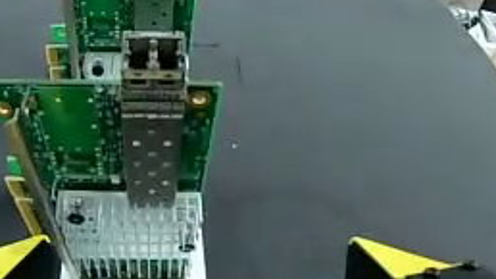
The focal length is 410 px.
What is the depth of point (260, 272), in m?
0.216
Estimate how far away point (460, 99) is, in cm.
35.6
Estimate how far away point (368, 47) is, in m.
0.402
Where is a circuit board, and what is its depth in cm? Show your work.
Position in the image: (108, 8)
Endpoints: (74, 5), (195, 5)
Span in the image = 195 - 74 = 121 px
Physical span ~ 5.3 cm
Distance from the camera = focal length * physical span / span in the image = 410 * 5.3 / 121 = 18.0 cm
